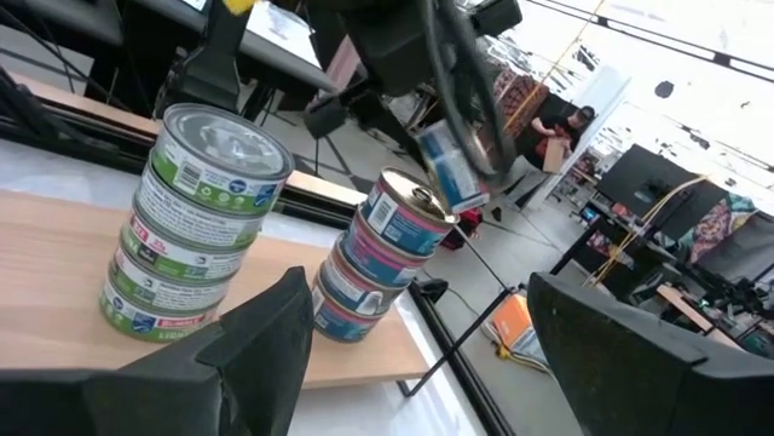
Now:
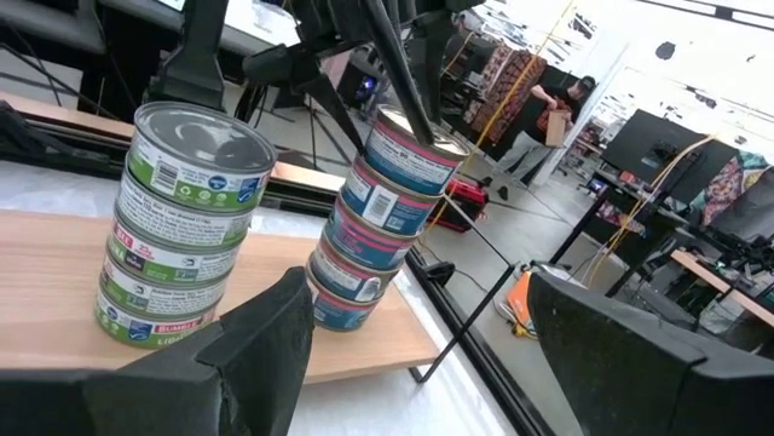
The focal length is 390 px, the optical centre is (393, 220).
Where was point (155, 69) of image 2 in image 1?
[169, 64]
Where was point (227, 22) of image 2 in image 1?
[248, 27]
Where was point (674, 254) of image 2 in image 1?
[659, 289]
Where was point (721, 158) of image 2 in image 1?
[711, 198]
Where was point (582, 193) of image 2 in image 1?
[574, 220]
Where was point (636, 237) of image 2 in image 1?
[624, 269]
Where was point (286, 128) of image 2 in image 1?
[288, 132]
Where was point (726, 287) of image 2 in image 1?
[708, 326]
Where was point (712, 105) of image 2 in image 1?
[706, 146]
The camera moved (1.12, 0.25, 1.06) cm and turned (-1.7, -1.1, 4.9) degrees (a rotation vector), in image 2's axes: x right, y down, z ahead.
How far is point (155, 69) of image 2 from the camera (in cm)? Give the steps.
Match in image 1: (169, 64)
Lens distortion: small
Without the rotation = (169, 64) rotated by (1.7, 1.1, -4.9) degrees = (163, 72)
Shift in x = 163 - 155 = 8 px, too small to triangulate
Depth: about 72.6 cm
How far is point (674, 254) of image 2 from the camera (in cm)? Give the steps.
Match in image 1: (659, 289)
Lens distortion: small
Without the rotation = (659, 289) rotated by (1.7, 1.1, -4.9) degrees = (674, 255)
Shift in y = 255 - 254 = 1 px, too small to triangulate
Depth: about 235.9 cm
